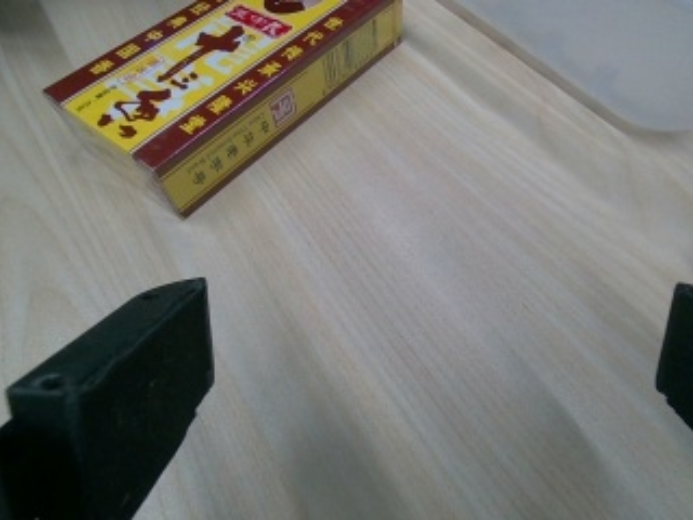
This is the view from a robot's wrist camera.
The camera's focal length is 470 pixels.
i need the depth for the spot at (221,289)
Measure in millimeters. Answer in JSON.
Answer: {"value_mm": 143}
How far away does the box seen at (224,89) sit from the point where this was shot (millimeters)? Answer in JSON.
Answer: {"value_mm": 156}
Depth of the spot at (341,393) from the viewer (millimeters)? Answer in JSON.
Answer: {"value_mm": 123}
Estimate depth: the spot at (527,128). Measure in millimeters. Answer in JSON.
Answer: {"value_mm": 168}
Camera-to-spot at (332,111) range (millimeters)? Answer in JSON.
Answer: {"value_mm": 181}
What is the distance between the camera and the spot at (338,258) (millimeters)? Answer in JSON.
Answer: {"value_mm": 145}
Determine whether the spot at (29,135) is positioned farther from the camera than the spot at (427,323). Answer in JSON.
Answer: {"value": true}
